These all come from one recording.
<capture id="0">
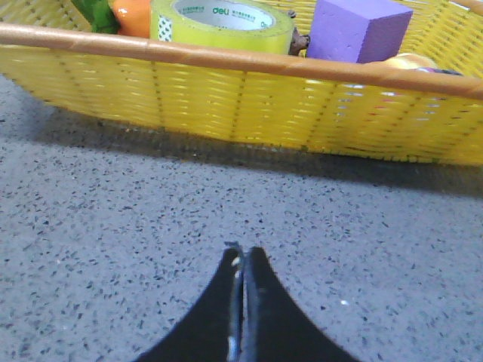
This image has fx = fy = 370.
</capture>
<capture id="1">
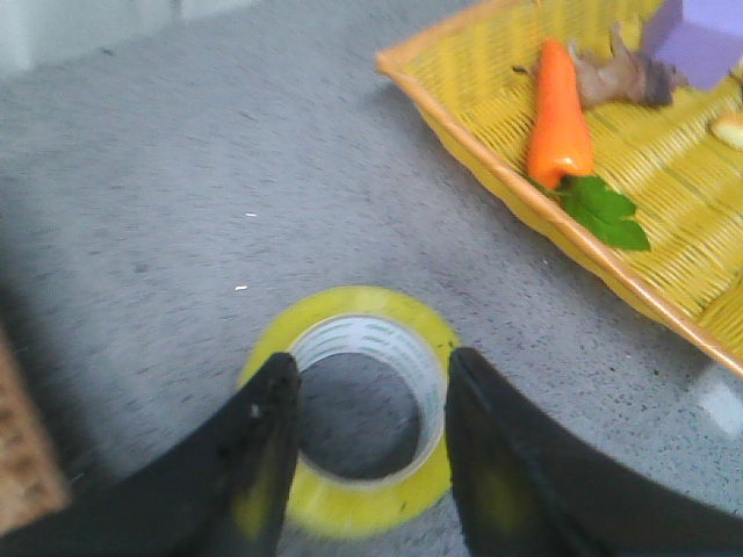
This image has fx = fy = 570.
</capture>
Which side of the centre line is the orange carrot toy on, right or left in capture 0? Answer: left
